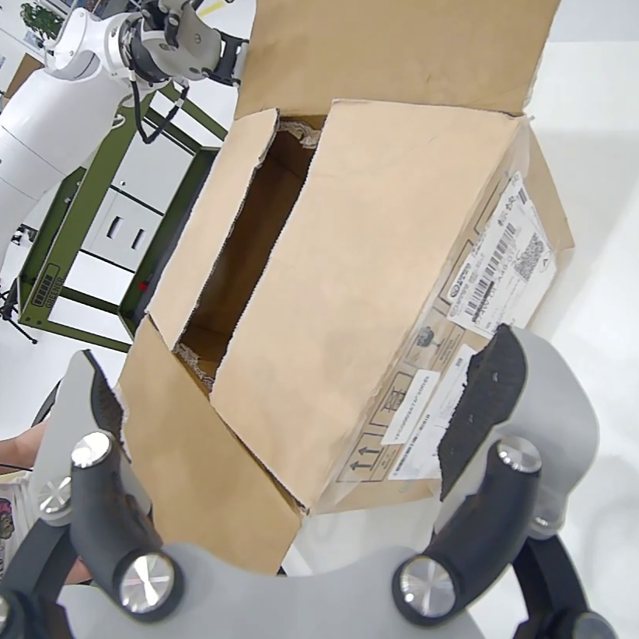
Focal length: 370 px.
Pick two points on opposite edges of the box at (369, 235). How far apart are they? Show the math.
Real size ≈ 31.9 cm
Edge pixels: (209, 178), (541, 297)
Apparent size = √((541 − 209)² + (297 − 178)²) = 353 px
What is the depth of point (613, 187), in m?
0.27
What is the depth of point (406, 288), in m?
0.19
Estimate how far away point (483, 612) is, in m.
0.26
